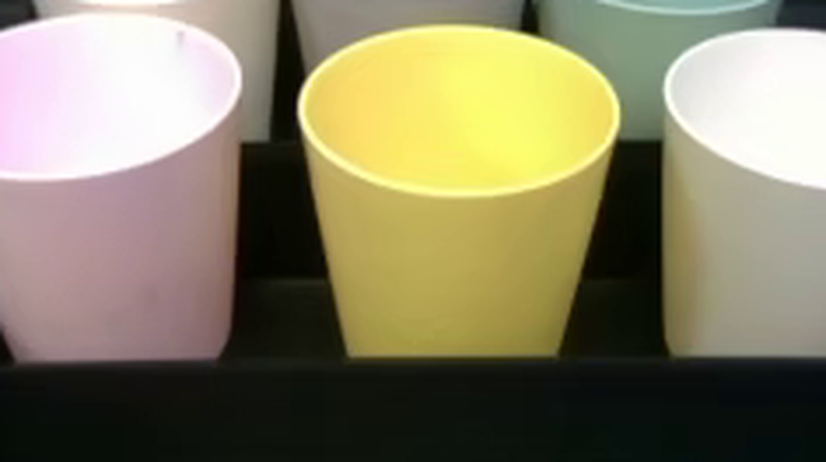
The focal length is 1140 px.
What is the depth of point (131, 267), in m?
0.265
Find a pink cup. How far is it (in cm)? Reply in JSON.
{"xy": [78, 180], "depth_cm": 24.4}
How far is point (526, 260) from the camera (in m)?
0.269
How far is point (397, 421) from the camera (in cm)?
28.7
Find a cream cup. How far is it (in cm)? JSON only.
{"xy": [820, 187], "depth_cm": 25.6}
